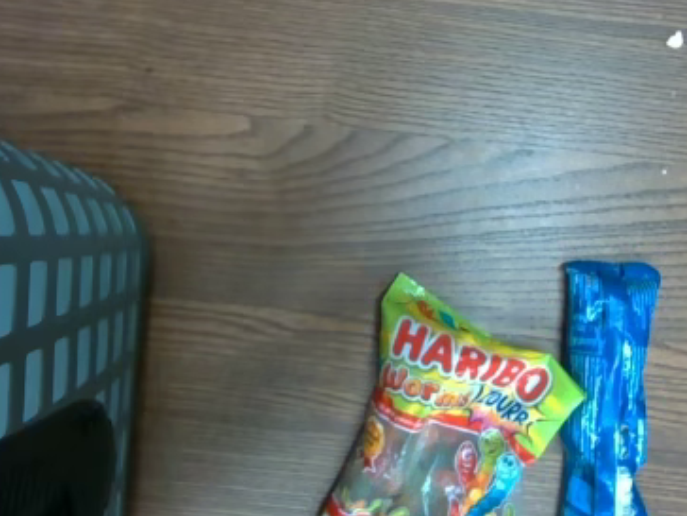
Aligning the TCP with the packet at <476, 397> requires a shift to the right.
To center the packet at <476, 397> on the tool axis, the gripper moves 1 in to the right and 7 in down.
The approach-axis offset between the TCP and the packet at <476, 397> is 9 in.
